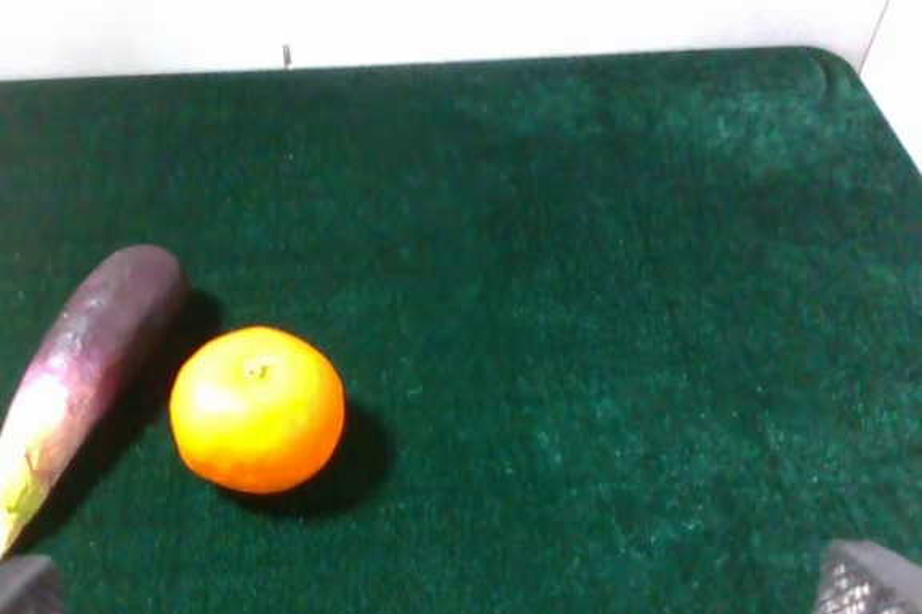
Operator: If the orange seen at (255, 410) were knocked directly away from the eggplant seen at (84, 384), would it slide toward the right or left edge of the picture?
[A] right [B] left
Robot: [A]
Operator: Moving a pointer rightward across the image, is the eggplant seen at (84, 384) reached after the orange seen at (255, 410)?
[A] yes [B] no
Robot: [B]
